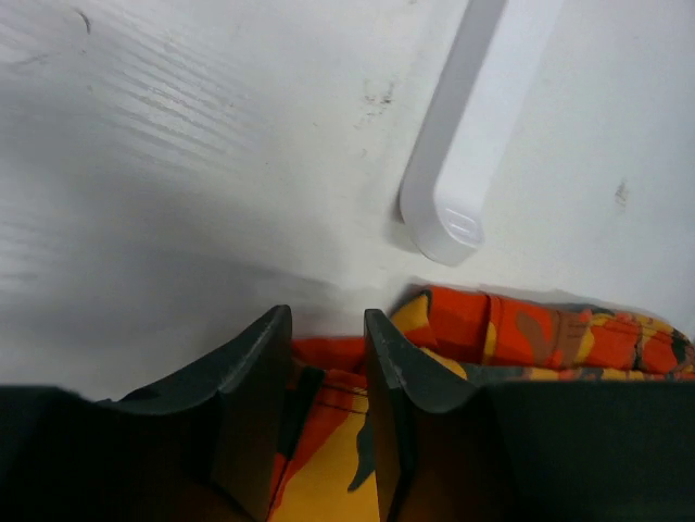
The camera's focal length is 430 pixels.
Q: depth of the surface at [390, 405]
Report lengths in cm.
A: Approx. 8.6 cm
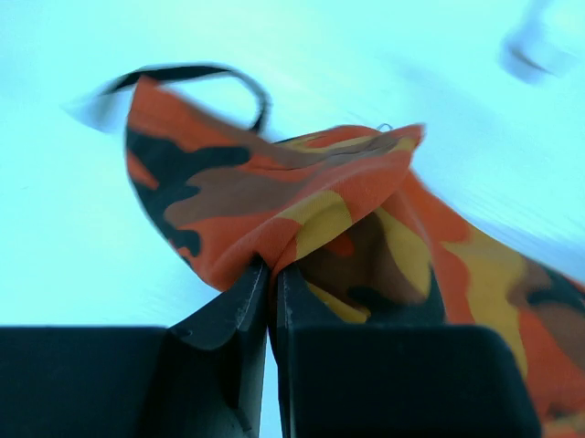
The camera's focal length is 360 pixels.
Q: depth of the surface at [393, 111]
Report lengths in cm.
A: Approx. 23.7 cm
